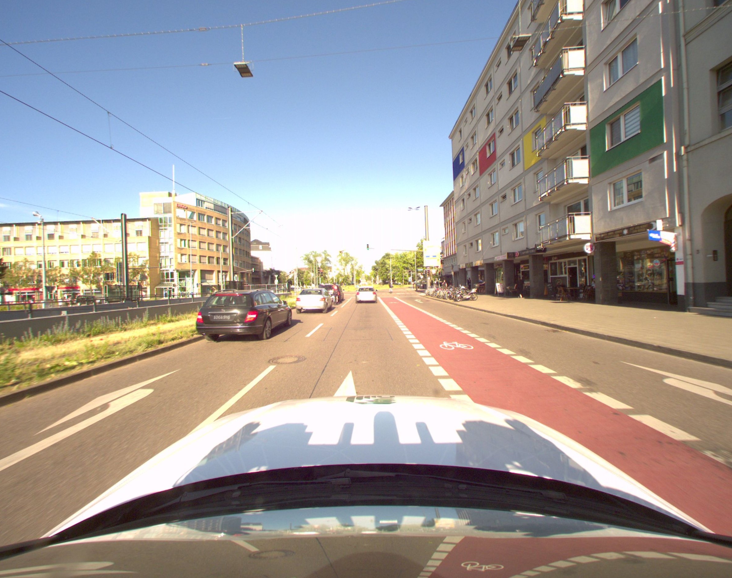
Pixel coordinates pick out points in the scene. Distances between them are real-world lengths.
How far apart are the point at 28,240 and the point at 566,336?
4394 inches

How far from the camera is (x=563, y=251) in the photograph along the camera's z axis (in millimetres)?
20147

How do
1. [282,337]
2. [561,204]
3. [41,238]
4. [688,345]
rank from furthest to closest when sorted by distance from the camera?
[41,238]
[561,204]
[282,337]
[688,345]

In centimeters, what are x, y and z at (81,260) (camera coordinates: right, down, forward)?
(-6937, -690, 7277)

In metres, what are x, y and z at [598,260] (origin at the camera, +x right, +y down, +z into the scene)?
(11.74, -1.41, 15.01)

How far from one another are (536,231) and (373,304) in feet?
41.0

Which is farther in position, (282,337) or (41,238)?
(41,238)

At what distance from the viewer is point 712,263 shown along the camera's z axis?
10.3 meters

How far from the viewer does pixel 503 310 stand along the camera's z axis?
597 inches

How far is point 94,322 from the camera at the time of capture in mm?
10018

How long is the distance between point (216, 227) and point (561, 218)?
80.8 metres

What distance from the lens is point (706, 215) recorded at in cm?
1025

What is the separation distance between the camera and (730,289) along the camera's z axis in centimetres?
1013

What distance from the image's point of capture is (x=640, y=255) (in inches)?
604

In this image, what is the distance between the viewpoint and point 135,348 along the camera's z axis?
6.89m

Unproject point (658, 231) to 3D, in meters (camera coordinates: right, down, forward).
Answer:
(11.87, -2.31, 12.00)

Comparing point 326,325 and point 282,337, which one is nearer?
point 282,337

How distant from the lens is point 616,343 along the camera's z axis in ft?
24.1

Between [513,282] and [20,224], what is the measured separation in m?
109

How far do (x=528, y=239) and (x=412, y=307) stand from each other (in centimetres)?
1002

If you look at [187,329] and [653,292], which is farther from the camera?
[653,292]

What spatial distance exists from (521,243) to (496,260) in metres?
4.74

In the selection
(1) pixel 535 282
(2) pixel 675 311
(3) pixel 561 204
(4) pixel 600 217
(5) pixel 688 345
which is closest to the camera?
(5) pixel 688 345
